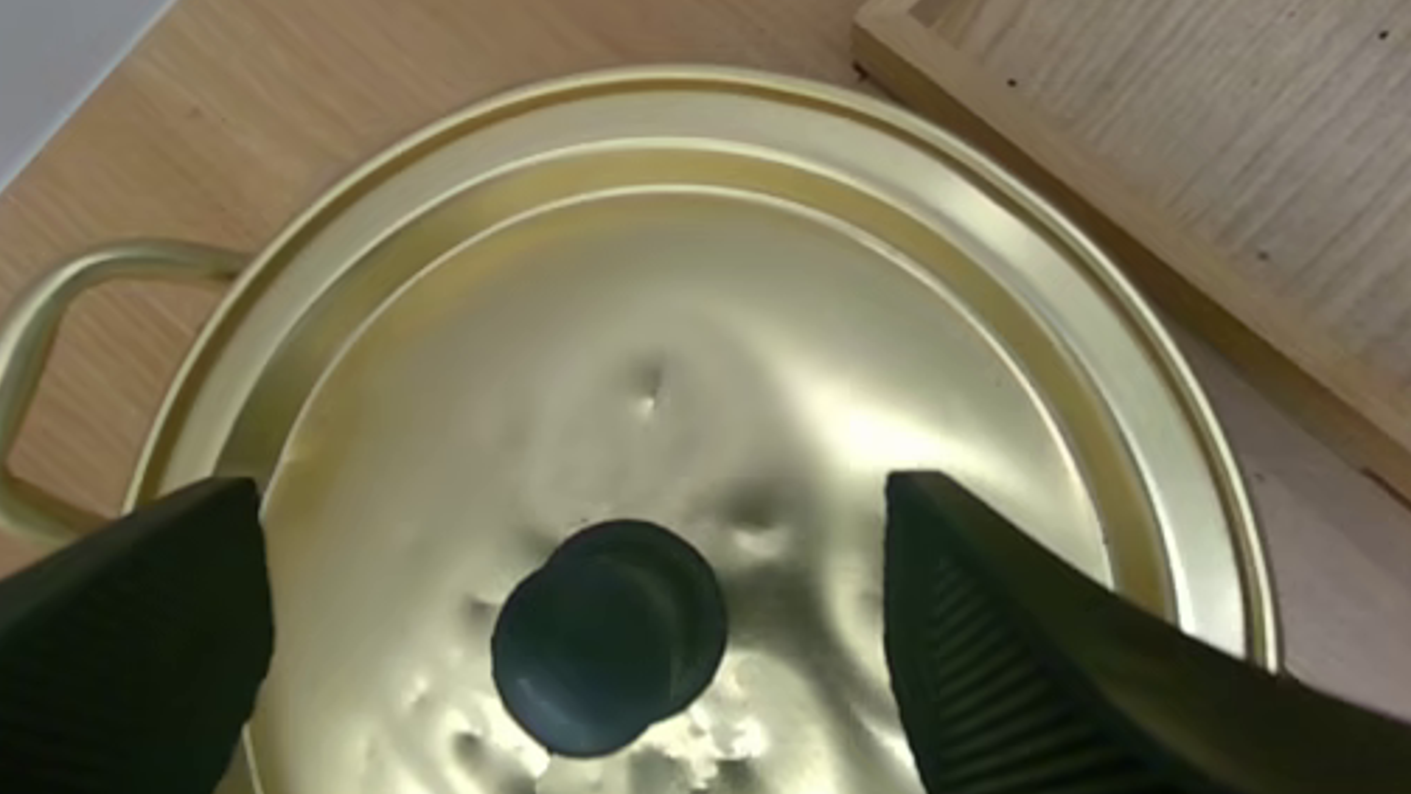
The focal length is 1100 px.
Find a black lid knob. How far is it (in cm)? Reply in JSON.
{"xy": [610, 635], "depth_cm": 13.1}
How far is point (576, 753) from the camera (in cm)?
13.1
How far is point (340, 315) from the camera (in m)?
0.178
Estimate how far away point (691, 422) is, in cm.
16.1
